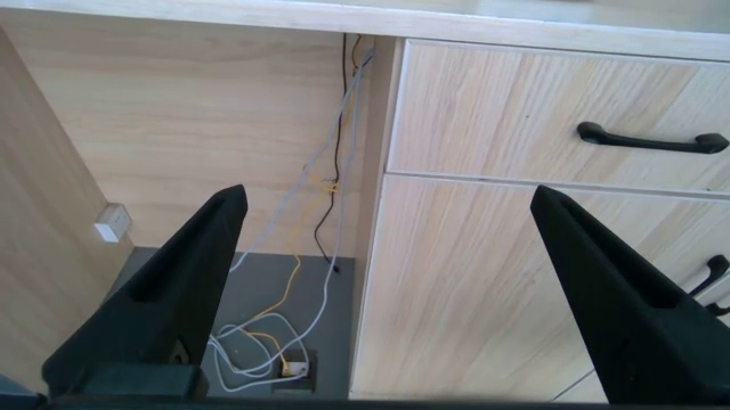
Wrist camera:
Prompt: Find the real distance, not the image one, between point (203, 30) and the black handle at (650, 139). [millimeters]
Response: 774

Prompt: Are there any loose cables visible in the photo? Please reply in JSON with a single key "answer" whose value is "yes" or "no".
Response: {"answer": "yes"}

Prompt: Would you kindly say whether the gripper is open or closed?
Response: It is open

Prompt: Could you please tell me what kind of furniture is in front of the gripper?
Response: A light wood-grain desk or cabinet

